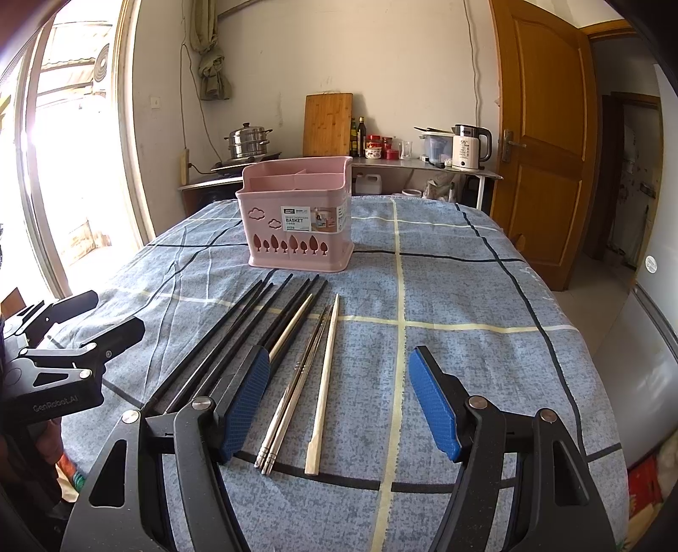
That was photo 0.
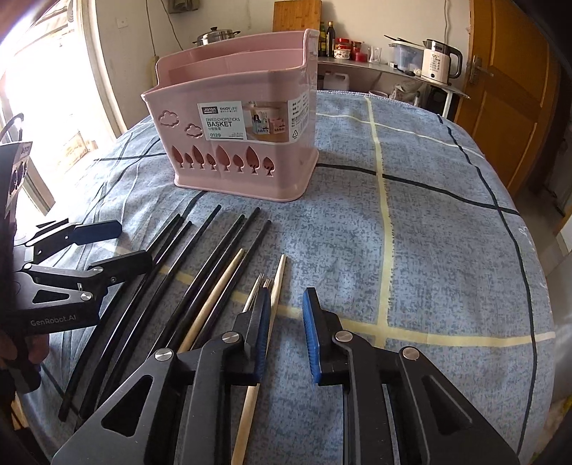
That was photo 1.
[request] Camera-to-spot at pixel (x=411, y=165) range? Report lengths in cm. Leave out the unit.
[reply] 21.3
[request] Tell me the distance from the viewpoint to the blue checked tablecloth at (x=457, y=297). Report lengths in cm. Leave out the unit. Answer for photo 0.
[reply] 27.3
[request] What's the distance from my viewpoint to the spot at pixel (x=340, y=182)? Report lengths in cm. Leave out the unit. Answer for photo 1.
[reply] 19.6
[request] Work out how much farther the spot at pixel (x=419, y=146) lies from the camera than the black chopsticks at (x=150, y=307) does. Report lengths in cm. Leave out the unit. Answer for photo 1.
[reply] 11.7
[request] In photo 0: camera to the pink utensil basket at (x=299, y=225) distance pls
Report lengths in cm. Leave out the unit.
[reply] 32.4
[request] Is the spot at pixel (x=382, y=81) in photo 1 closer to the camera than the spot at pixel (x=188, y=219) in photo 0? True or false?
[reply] False
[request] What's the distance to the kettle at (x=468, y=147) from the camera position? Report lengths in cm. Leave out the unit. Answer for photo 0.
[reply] 102.0
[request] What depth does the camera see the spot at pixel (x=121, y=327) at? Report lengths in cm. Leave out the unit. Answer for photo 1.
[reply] 11.9
